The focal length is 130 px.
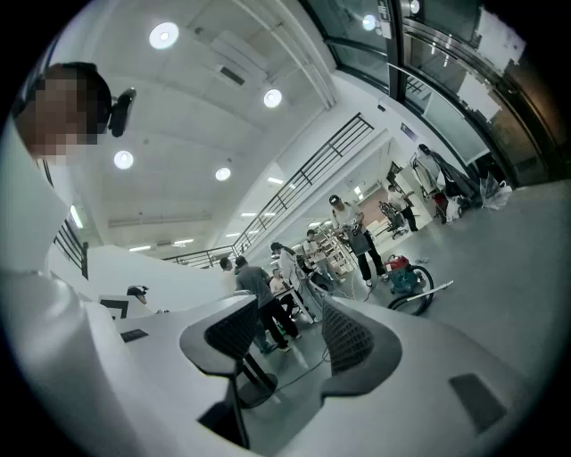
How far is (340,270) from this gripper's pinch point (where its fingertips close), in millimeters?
4660

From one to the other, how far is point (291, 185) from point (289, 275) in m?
3.624

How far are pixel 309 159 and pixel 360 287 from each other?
4145mm

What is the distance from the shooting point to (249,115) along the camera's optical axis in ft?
12.290

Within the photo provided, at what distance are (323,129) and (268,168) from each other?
2571mm

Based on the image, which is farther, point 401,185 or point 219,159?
point 219,159

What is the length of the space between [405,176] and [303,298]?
13.886 feet

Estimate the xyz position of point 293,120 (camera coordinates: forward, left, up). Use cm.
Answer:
(416.5, -16.4, 409.6)

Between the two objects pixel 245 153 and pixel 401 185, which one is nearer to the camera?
pixel 401 185

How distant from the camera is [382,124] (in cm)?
267.6

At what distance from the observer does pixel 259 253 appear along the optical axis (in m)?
5.818

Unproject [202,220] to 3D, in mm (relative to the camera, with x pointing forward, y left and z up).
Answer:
(6816, 4931, 601)

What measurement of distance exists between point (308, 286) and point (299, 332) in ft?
2.947

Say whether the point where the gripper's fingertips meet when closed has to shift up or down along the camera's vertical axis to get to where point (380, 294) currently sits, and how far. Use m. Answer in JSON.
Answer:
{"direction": "down", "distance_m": 0.900}

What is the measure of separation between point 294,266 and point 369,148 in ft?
12.191

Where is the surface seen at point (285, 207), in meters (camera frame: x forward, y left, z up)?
(4.969, 0.133, 0.863)

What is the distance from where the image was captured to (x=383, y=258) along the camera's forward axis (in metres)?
3.133

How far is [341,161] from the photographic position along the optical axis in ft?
11.567

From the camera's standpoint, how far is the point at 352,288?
2.558 meters

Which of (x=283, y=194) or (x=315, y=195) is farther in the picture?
(x=283, y=194)

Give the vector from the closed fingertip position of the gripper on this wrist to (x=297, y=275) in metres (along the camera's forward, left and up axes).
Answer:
(2.036, -0.138, -0.680)

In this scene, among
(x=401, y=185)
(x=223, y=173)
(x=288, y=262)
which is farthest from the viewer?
(x=223, y=173)

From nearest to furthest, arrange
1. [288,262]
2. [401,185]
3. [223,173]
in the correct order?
[288,262] < [401,185] < [223,173]

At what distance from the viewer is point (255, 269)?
219.6 centimetres

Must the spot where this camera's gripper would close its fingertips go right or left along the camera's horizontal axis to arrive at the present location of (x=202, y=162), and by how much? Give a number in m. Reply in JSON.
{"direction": "left", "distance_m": 3.320}

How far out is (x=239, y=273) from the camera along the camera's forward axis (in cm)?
208.0

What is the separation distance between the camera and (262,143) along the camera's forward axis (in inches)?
192.67
